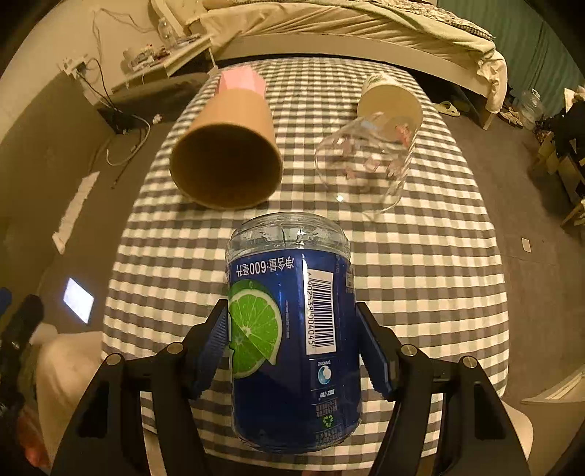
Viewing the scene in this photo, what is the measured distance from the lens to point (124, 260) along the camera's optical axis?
7.16 inches

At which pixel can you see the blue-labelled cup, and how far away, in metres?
(292,329), 0.082 metres

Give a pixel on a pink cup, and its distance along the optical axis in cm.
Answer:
(241,82), 19.7 cm

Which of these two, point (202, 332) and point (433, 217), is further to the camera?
point (433, 217)

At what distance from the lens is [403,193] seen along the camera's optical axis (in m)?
0.190

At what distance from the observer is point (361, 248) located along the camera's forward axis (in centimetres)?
17.2

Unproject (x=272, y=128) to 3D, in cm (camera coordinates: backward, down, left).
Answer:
(-16.5, -9.5, 1.6)

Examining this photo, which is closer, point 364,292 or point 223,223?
point 364,292

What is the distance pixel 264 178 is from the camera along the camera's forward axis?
182mm

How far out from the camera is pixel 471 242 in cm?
16.4

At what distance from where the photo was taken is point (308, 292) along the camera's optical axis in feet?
0.289

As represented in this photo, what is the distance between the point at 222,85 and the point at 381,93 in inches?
6.79

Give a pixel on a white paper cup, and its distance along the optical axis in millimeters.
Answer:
[389,99], 174 millimeters

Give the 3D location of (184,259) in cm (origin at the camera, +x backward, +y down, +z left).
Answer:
(-17.8, 1.2, 9.2)

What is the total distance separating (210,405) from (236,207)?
0.164 meters

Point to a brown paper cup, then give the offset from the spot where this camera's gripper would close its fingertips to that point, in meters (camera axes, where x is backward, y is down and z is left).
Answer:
[226, 147], offset (-0.066, -0.131, 0.064)

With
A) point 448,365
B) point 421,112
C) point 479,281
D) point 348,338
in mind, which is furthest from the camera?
point 421,112

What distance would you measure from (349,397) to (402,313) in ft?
0.296

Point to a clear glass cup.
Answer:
[365, 157]

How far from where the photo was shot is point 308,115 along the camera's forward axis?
0.244m

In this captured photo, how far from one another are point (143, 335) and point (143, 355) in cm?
1.8

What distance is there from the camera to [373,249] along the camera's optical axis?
171 mm
